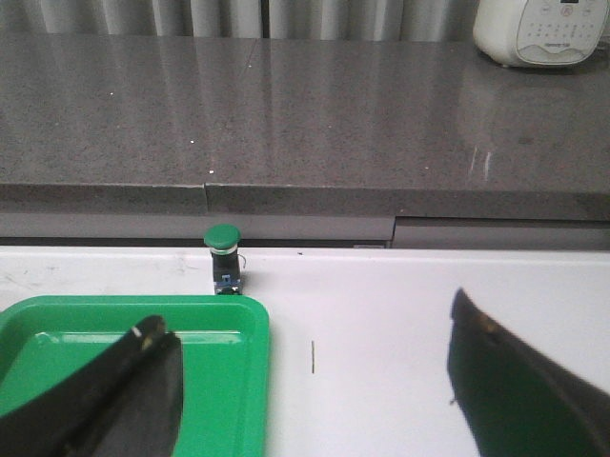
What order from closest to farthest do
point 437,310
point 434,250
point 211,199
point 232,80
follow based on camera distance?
point 437,310
point 211,199
point 434,250
point 232,80

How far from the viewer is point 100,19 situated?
43.16 inches

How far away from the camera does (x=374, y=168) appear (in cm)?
57.8

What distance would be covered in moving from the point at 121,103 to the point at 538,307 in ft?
2.113

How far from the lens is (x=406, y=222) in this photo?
57.9cm

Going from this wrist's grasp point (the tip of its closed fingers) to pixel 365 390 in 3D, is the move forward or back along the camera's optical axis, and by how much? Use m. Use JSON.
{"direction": "forward", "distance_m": 0.312}

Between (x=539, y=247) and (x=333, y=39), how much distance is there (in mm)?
694

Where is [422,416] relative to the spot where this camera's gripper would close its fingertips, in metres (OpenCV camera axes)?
(0.101, 0.140, 0.292)

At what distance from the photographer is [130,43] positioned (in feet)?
3.288

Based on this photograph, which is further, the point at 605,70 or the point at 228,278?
the point at 605,70

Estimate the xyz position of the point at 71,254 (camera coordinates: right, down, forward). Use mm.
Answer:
(-283, 46, 582)

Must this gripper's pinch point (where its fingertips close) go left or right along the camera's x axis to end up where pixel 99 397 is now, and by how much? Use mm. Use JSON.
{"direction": "left", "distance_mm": 36}

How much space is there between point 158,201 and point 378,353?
11.82 inches

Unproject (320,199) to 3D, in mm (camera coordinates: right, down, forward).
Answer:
(22, -21, 548)

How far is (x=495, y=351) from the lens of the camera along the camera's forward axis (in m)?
0.090

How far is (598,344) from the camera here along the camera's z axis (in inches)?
18.68

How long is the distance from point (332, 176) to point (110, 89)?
0.451 metres

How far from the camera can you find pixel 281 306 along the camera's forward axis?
1.680 feet

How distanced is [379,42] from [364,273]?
688 millimetres

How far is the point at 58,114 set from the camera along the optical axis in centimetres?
69.3

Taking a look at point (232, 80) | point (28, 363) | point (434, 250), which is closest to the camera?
point (28, 363)

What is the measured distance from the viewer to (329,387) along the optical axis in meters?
0.430

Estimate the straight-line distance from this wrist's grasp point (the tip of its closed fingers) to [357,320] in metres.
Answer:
0.392

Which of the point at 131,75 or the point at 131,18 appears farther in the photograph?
the point at 131,18

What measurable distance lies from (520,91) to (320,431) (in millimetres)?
670

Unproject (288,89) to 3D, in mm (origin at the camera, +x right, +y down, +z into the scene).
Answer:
(-24, -219, 800)

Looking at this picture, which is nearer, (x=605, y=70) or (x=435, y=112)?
(x=435, y=112)
